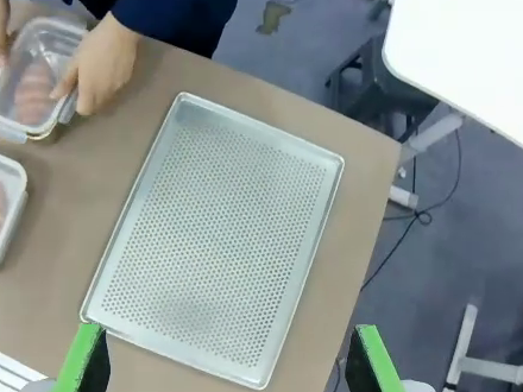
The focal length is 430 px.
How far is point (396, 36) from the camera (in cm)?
80.0
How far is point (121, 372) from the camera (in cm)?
61.8
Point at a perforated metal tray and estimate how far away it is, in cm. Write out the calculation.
Pixel: (224, 238)
Opposite edges: (169, 357), (263, 122)
Apparent size = √((263 - 169)² + (357 - 122)²) = 253 px
True size ≈ 40.9 cm
Depth = focal length × true size / apparent size = 430 × 40.9 / 253 = 69.5 cm
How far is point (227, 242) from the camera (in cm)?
67.3
